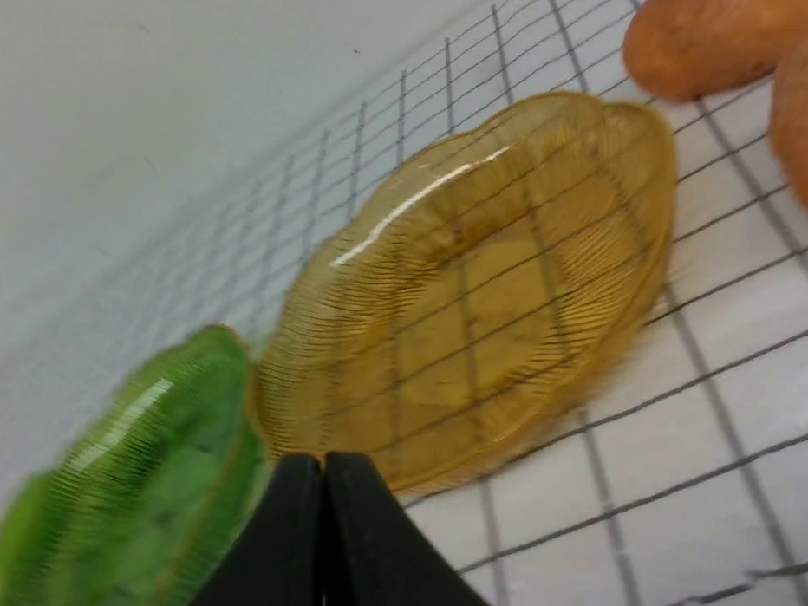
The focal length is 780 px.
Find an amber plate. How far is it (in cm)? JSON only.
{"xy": [467, 303], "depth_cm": 41.6}
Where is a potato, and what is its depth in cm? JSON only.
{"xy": [803, 108], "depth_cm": 26.0}
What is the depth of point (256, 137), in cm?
82.1
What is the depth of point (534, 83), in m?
0.536
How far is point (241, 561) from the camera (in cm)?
8.5
